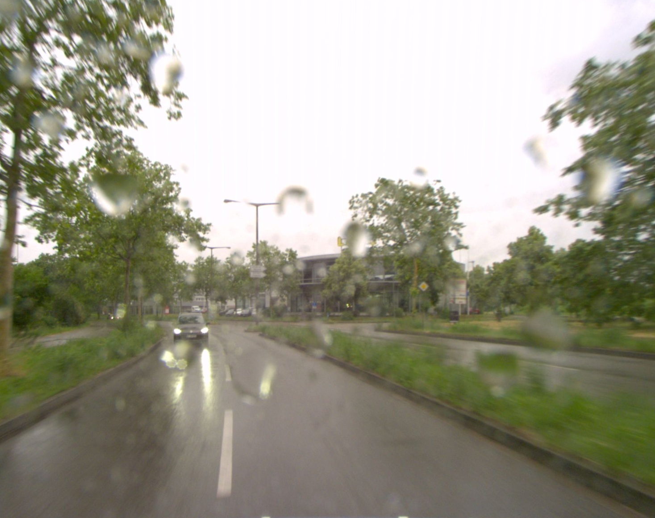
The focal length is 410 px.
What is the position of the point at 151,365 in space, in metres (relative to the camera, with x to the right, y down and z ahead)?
(-5.85, 3.48, 12.36)

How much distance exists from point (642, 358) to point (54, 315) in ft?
133

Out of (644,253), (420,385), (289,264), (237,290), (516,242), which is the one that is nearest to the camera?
(420,385)

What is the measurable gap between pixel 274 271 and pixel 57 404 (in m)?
55.6

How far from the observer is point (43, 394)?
6.81 meters

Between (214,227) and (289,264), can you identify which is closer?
(214,227)

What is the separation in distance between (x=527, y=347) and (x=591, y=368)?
488 cm

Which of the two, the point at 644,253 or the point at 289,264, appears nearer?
the point at 644,253

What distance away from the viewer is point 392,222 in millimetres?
28671

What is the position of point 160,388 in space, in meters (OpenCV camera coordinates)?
(-3.82, 2.91, 8.47)

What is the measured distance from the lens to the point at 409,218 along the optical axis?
28.0m

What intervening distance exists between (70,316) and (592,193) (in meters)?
39.0

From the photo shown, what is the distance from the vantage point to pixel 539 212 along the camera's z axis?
16.8m

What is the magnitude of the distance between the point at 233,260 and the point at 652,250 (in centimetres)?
5646

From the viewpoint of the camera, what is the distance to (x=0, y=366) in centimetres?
765

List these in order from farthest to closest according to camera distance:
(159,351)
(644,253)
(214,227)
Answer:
(644,253)
(214,227)
(159,351)

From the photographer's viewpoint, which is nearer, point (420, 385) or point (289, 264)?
point (420, 385)

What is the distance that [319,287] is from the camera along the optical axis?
69.1m

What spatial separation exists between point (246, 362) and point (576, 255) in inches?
917

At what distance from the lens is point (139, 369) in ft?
38.0

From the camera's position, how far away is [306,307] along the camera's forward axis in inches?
2882

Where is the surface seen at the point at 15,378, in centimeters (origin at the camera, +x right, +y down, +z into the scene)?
(-691, 258, 777)

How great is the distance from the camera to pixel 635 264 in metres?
28.0
